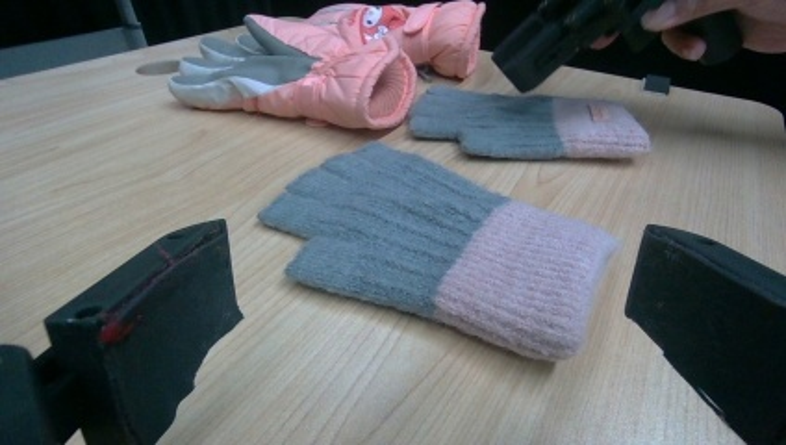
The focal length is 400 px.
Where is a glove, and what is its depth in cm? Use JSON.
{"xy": [423, 245], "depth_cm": 17.6}
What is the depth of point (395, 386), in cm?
13.8
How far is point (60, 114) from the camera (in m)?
0.32
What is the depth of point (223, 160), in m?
0.26
